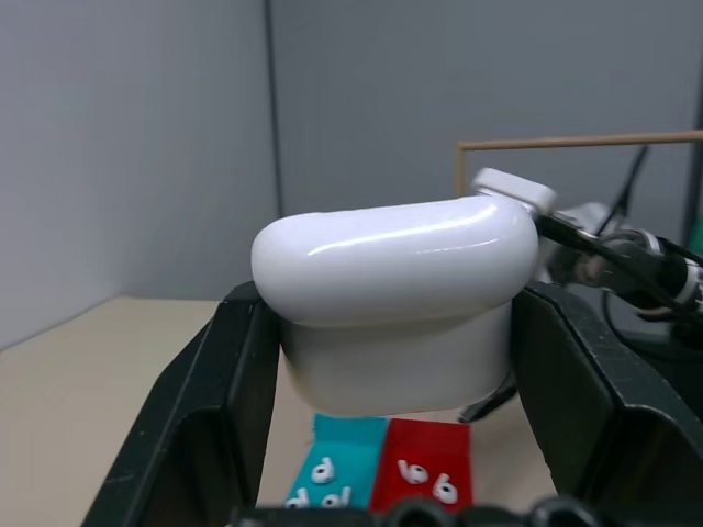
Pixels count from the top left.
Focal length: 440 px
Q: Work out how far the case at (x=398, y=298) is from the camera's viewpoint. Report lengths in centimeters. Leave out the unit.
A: 7.6
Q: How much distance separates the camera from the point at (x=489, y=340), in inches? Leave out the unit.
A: 3.5
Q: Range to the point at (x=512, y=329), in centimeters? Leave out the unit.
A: 9.3
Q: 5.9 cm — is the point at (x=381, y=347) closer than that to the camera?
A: no
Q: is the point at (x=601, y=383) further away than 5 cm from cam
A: yes
